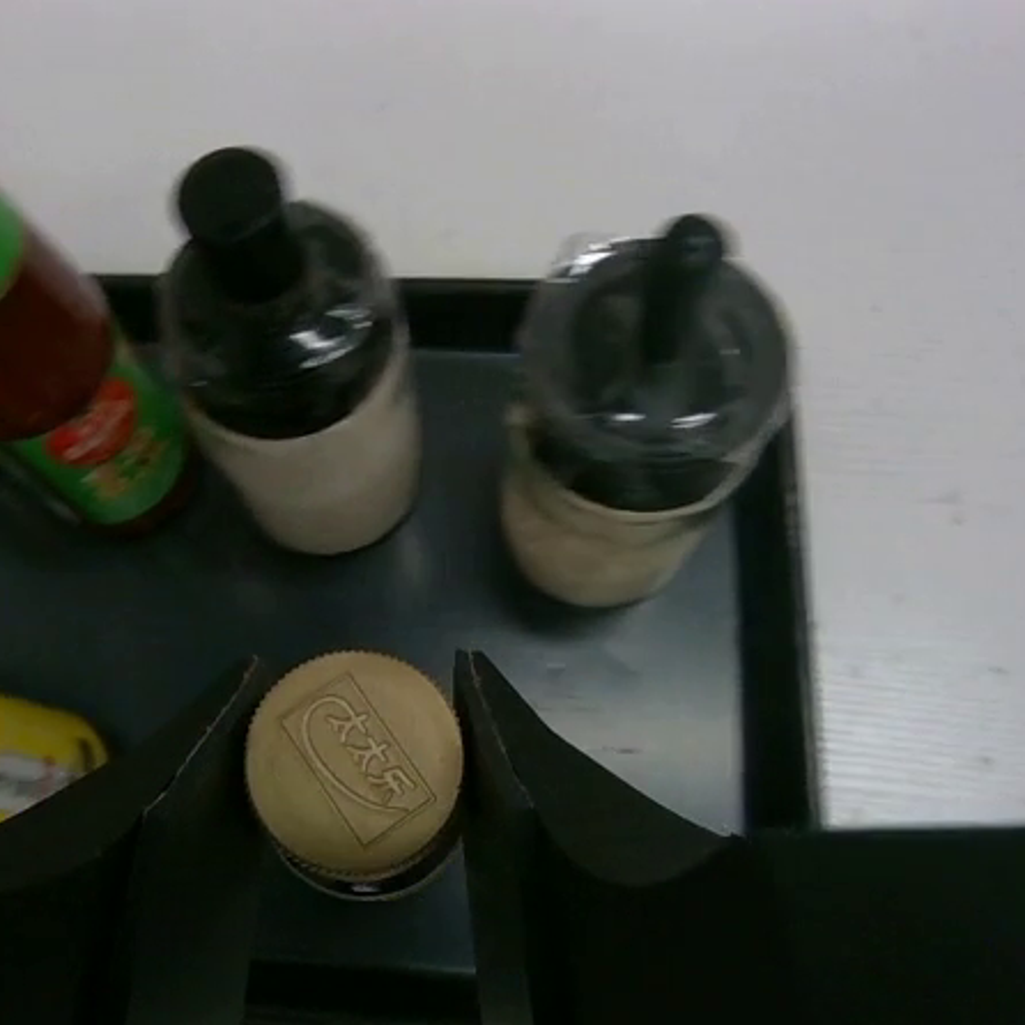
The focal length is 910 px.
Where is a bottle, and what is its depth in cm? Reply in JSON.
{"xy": [357, 771], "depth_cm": 10.8}
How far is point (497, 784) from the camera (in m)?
0.092
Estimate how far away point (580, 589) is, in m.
0.282
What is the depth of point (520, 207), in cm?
35.2
